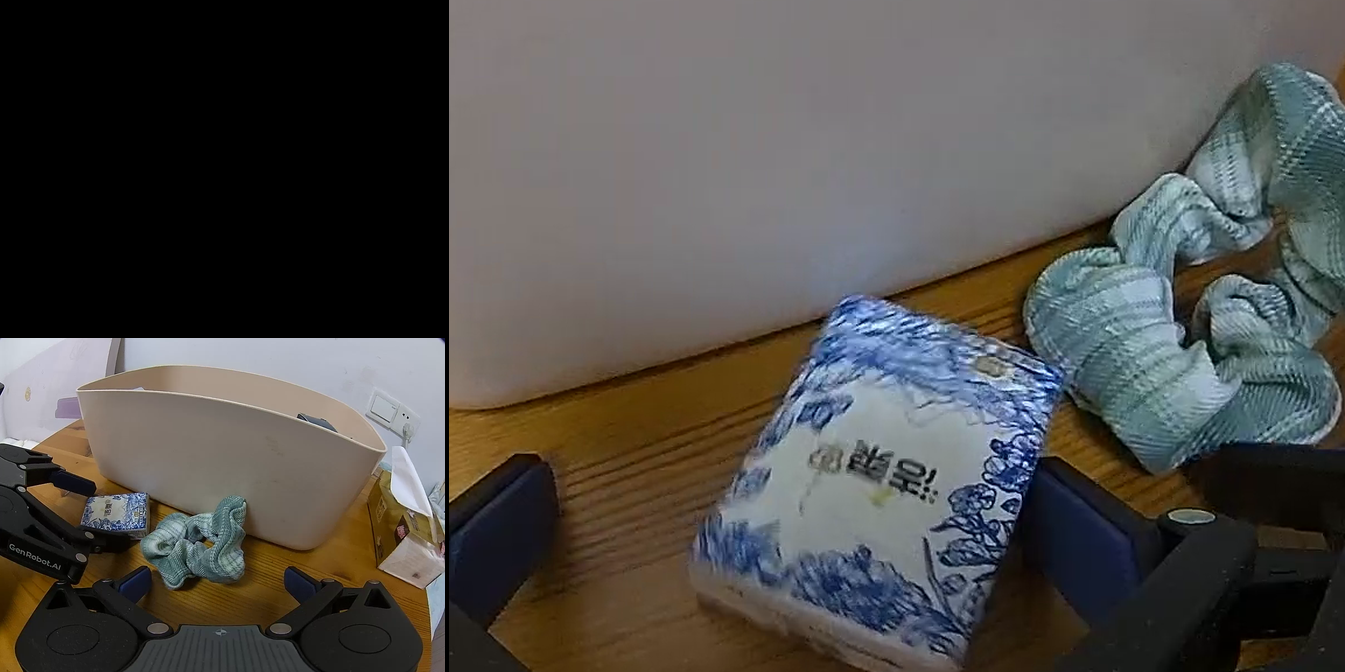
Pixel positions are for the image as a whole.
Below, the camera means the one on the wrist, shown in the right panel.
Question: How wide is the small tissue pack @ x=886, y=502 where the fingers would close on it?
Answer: 2 in

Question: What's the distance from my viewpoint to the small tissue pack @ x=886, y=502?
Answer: 5 in

